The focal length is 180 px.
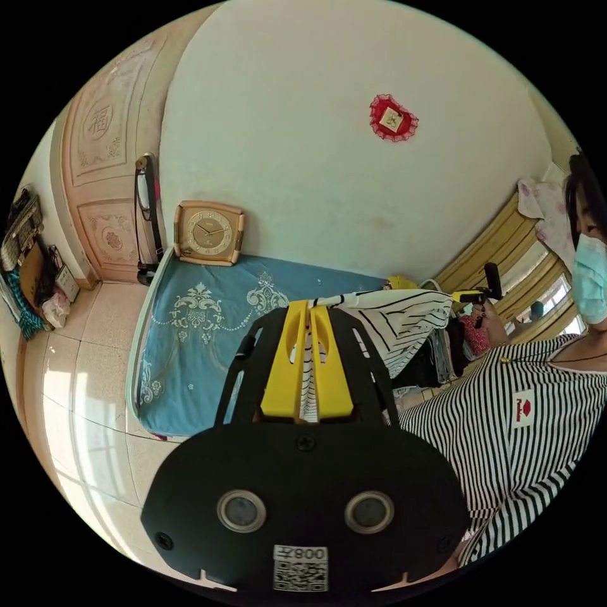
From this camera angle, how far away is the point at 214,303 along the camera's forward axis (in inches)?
23.33

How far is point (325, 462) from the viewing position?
0.041 meters

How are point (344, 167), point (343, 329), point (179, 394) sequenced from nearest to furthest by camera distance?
point (343, 329) → point (179, 394) → point (344, 167)

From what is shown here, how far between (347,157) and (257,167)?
0.312 metres

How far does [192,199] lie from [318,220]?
0.501 m

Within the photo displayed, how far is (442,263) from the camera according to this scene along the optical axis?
99.0 centimetres

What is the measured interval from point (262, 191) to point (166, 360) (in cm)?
64.0

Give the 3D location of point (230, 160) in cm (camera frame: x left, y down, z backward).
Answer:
(24.6, -48.2, -42.7)

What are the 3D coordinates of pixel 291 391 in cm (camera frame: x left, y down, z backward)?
(0.6, 3.4, -6.8)

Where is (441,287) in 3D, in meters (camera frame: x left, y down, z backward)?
(-1.014, -0.160, -1.106)

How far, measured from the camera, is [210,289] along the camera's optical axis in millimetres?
613

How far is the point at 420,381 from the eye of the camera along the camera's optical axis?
0.714 metres

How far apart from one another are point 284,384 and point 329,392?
0.063ft

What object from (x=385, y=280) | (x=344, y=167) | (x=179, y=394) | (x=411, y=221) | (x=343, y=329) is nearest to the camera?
(x=343, y=329)

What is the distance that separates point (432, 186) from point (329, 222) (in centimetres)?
52.1

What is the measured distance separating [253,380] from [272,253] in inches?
30.20

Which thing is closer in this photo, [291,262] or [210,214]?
[210,214]

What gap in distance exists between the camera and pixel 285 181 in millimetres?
526

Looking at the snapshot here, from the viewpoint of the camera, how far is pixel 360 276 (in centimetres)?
96.4

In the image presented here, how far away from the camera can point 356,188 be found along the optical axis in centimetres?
57.8

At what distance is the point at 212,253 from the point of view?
2.125ft

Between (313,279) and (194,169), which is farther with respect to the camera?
(313,279)

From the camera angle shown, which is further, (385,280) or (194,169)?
(385,280)
